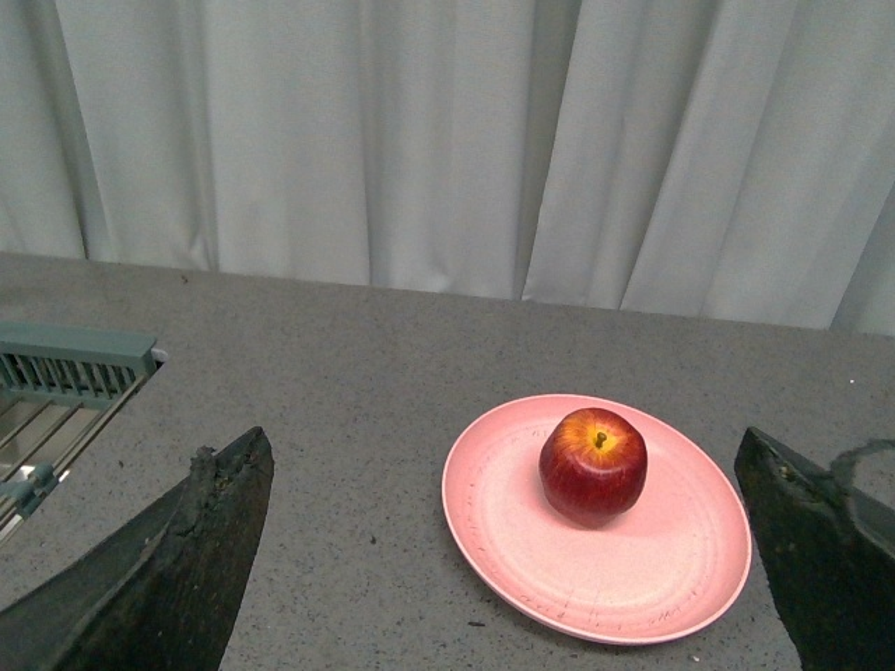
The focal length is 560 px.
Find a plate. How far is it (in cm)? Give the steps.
Position in the image: (560, 558)
Opposite edges: (451, 447), (740, 591)
Span in pixels = √((740 − 451)² + (591 − 447)²) = 323 px
Actual span ≈ 22.4 cm
Depth = focal length × actual span / span in pixels = 560 × 22.4 / 323 = 38.8 cm
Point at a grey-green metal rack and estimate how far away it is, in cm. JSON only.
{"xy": [56, 379], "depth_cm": 63.5}
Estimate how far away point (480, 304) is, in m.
0.72
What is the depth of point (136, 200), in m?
0.72
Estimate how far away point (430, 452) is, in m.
0.49
